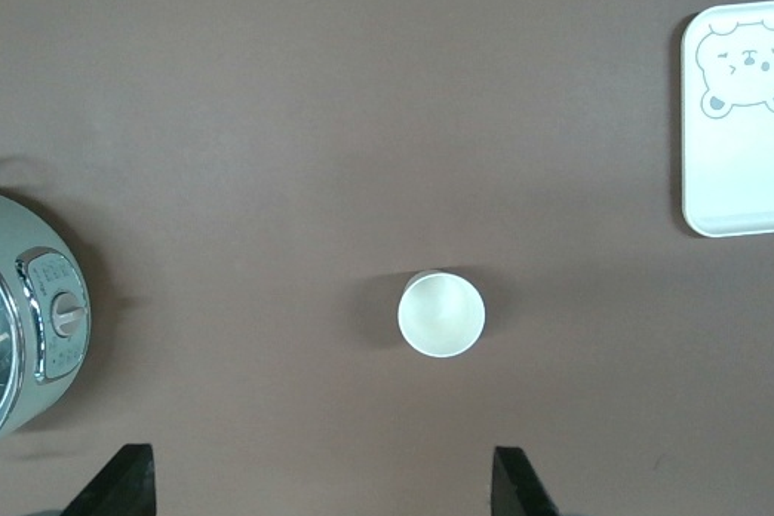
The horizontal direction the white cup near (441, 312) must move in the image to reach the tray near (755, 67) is right.
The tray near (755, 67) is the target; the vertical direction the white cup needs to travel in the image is up.
